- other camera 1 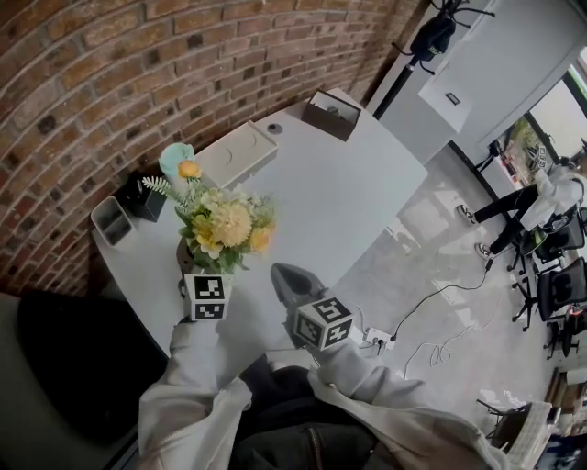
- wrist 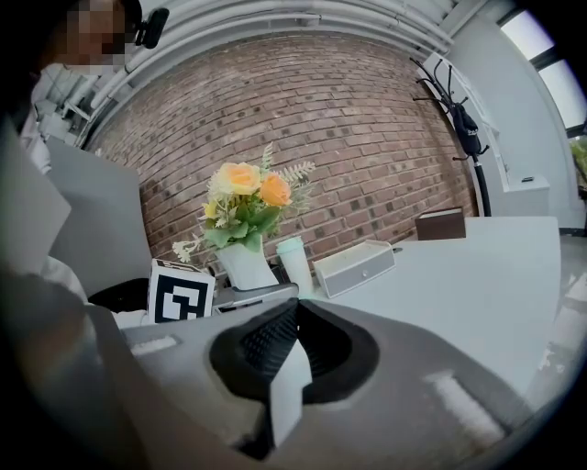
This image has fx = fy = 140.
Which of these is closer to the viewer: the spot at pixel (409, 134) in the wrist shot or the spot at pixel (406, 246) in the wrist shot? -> the spot at pixel (406, 246) in the wrist shot
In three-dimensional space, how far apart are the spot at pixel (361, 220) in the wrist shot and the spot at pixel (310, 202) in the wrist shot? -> 25.1 centimetres
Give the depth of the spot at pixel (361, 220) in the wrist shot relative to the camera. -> 59.6 centimetres
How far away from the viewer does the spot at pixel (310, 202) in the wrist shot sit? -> 57.7 centimetres
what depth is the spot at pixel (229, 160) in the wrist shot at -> 54.6 centimetres
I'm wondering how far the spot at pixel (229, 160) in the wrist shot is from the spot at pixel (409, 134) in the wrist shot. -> 102.7 centimetres
